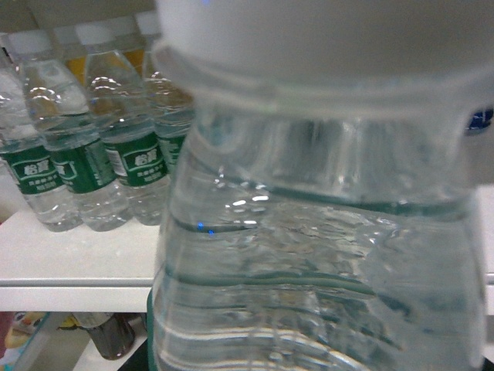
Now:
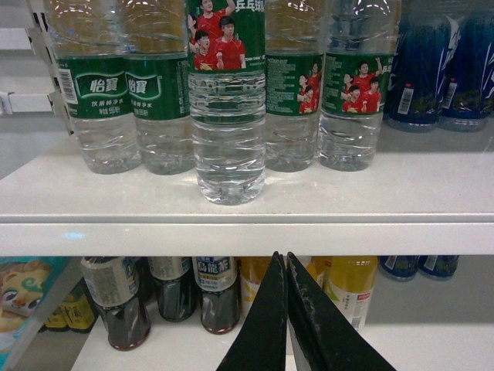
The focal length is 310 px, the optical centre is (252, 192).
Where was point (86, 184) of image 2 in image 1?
[38, 243]
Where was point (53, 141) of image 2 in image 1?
hidden
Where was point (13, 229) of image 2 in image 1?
out of view
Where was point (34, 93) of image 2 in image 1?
hidden
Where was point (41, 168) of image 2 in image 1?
[15, 225]
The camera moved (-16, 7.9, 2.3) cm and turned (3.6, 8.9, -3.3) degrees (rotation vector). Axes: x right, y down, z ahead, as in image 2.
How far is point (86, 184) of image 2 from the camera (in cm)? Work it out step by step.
Same point in image 1: (38, 243)
Lens distortion: small
With the camera's turn undone = (38, 243) rotated by (-3.6, -8.9, 3.3) degrees = (-50, 256)
Shift in x = -50 - 86 = -136 px
Pixels from centre = -50 - 252 = -302 px
Depth = (focal length * move right - pixels from centre * move ahead) / shift = (310 * (-16) - (-302) * 2.3) / (-136) = (-4960 - (-694.6)) / (-136) = -4265.4 / (-136) = 31.4 cm
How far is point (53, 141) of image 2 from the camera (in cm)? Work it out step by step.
Same point in image 1: hidden, so can't triangulate
Depth by eye ≈ 59.3 cm
